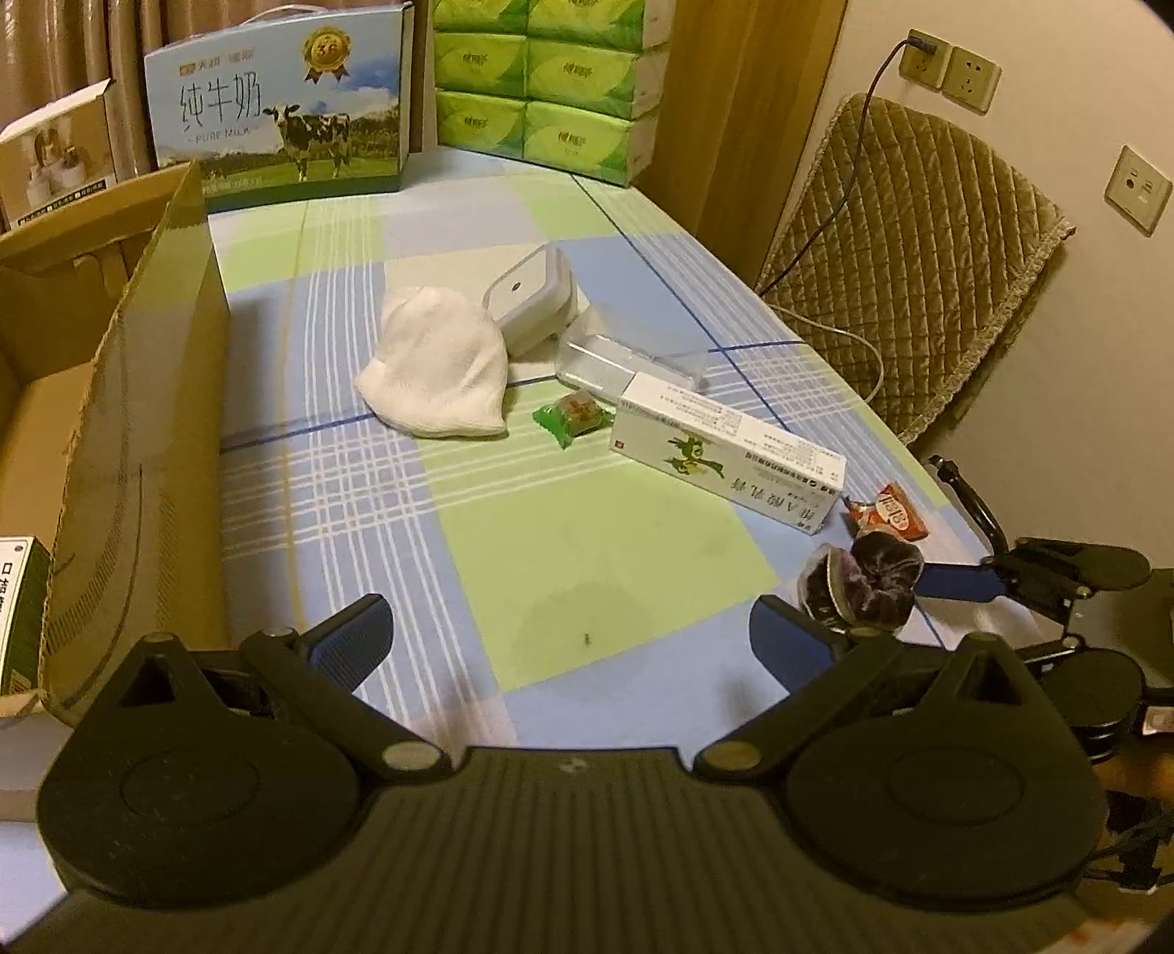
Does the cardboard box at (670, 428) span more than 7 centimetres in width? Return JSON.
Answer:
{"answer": false}
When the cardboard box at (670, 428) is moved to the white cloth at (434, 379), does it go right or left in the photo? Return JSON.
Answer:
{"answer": "left"}
